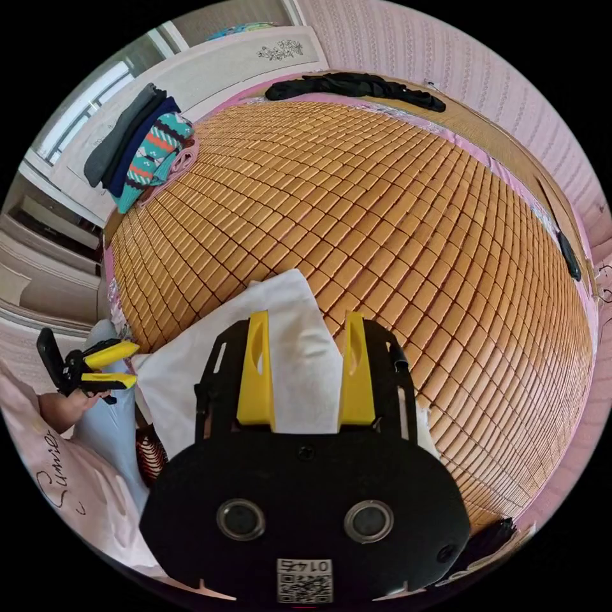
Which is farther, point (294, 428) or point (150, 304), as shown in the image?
point (150, 304)

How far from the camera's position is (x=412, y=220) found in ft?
0.746

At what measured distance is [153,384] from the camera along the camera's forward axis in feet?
0.763

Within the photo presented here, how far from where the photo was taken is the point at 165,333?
0.268m

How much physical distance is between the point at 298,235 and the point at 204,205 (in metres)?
0.245

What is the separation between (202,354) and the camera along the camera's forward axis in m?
0.225

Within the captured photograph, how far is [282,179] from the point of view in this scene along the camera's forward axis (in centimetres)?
28.8

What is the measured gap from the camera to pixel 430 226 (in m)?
0.220

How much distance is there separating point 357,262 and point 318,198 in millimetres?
134

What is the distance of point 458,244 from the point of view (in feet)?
0.676

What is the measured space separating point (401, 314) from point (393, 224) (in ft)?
0.446

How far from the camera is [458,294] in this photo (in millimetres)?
195

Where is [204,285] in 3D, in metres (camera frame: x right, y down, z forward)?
(-0.167, -0.043, 0.271)

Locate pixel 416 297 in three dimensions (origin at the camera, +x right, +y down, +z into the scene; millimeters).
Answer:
(146, -18, 208)

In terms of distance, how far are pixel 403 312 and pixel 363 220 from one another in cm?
14.6

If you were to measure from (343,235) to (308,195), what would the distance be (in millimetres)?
104

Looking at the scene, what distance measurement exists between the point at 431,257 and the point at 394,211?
0.092 metres

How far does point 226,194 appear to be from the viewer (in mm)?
308

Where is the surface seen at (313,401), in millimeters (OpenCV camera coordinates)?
(10, 105, 194)

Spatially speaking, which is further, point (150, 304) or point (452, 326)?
point (150, 304)
